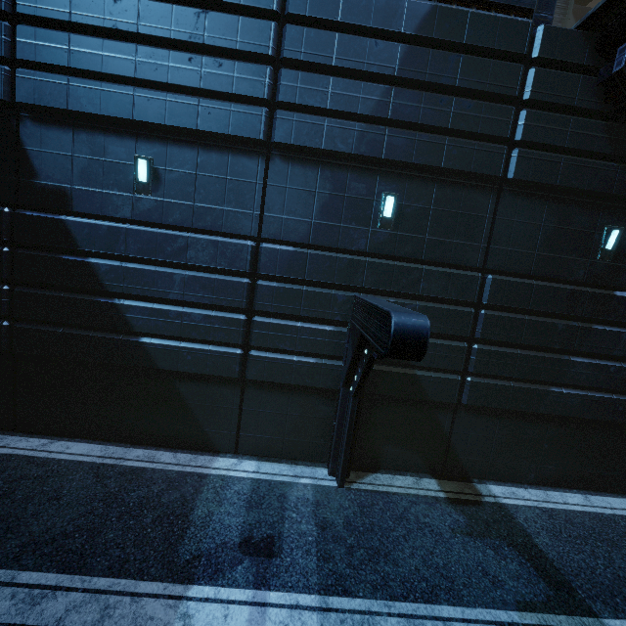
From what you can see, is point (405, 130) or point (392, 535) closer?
point (392, 535)

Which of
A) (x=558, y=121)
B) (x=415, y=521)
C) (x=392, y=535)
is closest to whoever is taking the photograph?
(x=392, y=535)

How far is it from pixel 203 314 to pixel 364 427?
17.7 ft

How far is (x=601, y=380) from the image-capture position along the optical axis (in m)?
8.66

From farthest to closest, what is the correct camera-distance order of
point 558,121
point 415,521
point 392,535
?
point 558,121 → point 415,521 → point 392,535

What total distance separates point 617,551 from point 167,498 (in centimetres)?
1032

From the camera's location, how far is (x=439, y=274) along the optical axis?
8125mm

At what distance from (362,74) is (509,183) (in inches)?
179

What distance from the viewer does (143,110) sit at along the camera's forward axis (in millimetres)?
7371

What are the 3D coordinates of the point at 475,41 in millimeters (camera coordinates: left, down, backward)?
(-3858, -6429, -7414)

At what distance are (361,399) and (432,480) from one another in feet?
11.0

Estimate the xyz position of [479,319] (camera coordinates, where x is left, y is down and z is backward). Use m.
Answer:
(-4.47, 0.17, -8.38)

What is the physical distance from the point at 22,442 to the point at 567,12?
3123cm

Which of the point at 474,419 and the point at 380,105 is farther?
the point at 474,419

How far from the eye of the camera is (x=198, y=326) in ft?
26.6

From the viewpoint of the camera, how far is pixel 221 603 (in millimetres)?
4973

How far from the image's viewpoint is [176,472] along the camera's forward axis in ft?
25.6

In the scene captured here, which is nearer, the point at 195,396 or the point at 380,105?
the point at 380,105

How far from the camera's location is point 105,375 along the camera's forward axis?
27.6ft

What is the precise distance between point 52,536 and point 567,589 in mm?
9775

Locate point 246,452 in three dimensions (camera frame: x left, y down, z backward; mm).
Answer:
(1864, 3935, -8836)

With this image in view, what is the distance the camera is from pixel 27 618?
176 inches

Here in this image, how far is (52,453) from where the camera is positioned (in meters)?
7.92
